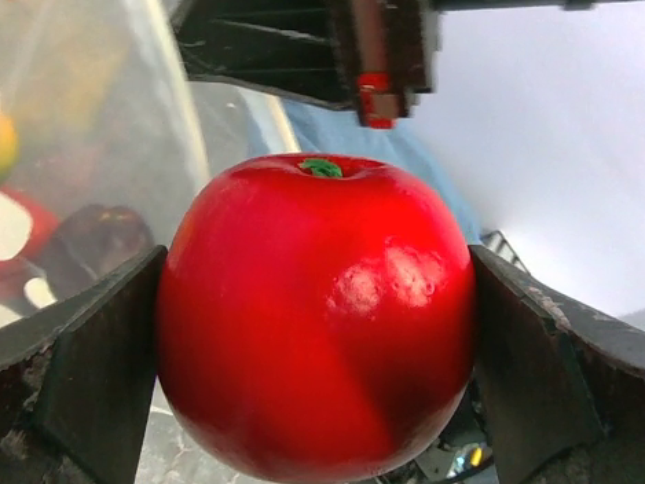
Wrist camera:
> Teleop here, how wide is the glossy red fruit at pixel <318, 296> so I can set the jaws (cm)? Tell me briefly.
About 6.8 centimeters.
